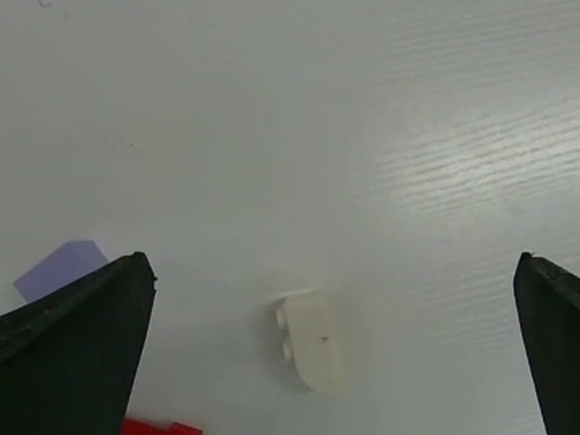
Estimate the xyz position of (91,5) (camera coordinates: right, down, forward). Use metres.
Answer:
(-0.103, -0.111, 0.338)

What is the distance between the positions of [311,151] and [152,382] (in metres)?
0.142

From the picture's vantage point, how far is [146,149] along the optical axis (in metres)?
0.335

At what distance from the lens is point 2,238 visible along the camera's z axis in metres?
0.337

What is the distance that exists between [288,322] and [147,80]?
0.477 feet

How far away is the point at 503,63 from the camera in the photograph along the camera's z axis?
326 mm

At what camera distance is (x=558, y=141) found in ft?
1.062

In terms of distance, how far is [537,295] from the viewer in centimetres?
12.8

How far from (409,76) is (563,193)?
103 millimetres

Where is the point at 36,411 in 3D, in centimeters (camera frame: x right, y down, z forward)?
(-3.9, 3.0, 10.3)

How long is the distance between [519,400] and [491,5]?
0.210 m

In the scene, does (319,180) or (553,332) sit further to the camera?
(319,180)

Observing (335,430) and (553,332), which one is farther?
(335,430)

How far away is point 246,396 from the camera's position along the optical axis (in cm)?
32.9

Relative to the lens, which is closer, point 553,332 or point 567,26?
point 553,332

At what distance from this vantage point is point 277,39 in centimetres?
33.3

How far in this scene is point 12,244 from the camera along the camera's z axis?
1.105ft

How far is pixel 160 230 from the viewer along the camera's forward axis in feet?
1.093

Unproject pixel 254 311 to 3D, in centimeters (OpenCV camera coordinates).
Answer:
(-1.7, 4.8, 33.0)

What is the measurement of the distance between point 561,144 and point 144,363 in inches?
9.63

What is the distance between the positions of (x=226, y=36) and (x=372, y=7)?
79 millimetres
